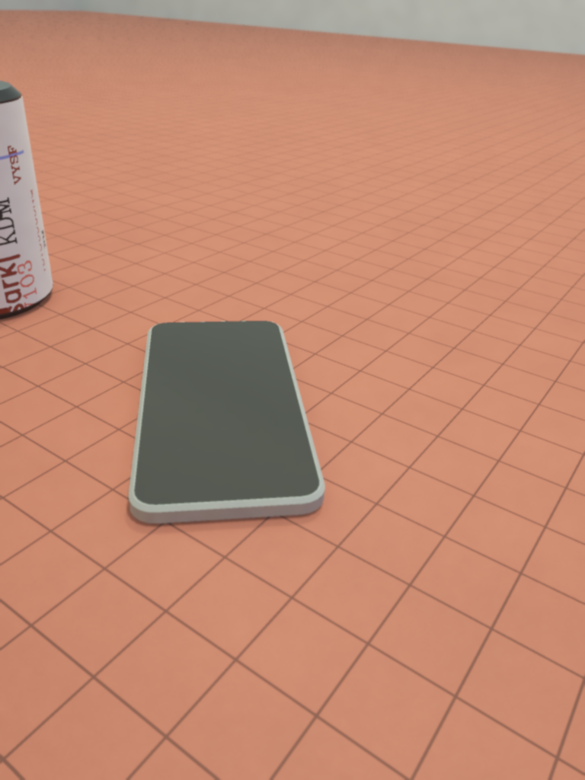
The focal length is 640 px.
Prompt: At what distance from the camera does the phone @ (221, 426) appear in metres? Answer in JSON.
Response: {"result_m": 0.252}

Prompt: At what distance from the camera does the spot at (212, 711) appear in metres? Answer in JSON.
Response: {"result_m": 0.161}

Prompt: At what distance from the camera does the spot at (85, 498) appear in metres? Answer in JSON.
Response: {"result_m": 0.225}

Prompt: At what distance from the camera does the spot at (4, 303) appear in metres? Answer in JSON.
Response: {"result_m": 0.333}

Prompt: At what distance from the camera does the spot at (141, 503) appear in metres? Answer in JSON.
Response: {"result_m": 0.213}

Prompt: At what distance from the camera does the spot at (100, 458) appear in metres? Answer in JSON.
Response: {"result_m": 0.245}

Prompt: Compare the depth of the spot at (386, 721) and the spot at (59, 270); which is closer to the camera? Answer in JSON.
Response: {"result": "spot at (386, 721)"}

